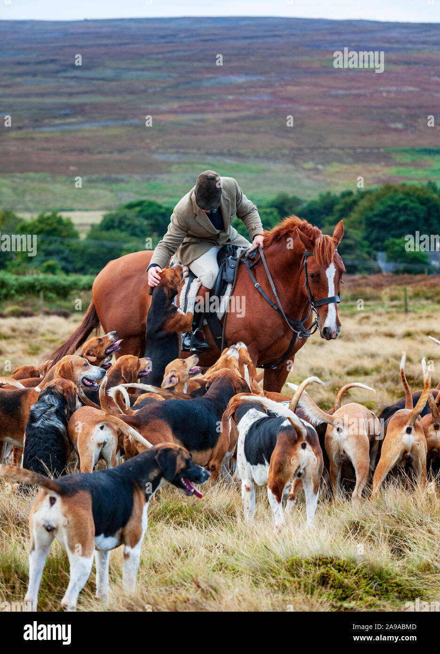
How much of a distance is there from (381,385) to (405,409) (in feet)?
46.8

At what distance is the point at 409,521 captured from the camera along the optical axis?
35.7 feet

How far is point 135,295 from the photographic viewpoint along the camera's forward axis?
1908 centimetres

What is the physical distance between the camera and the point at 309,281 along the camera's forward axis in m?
15.5

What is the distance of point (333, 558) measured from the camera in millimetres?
9414

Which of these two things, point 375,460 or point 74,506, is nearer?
point 74,506

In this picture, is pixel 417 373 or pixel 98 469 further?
pixel 417 373

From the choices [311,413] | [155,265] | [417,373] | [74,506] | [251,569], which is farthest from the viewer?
[417,373]

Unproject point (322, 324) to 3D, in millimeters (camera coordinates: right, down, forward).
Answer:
(1121, -23, 15094)

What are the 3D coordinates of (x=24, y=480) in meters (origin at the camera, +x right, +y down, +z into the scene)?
(-1.07, 0.84, 7.55)

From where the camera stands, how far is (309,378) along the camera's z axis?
33.7ft

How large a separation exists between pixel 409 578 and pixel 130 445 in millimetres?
3011

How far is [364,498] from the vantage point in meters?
12.2

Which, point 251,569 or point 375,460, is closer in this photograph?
point 251,569

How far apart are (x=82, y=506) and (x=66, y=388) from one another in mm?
4806

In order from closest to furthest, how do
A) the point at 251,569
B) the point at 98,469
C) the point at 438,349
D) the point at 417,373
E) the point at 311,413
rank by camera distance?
the point at 251,569, the point at 311,413, the point at 98,469, the point at 417,373, the point at 438,349

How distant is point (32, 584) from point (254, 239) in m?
10.0

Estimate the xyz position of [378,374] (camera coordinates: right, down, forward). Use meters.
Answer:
(3.40, 1.02, 29.73)

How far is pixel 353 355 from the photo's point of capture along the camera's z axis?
35.6 m

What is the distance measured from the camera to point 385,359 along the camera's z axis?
33.6m

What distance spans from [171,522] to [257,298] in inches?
228

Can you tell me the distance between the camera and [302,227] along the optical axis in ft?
52.3

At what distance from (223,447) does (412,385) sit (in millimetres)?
14175
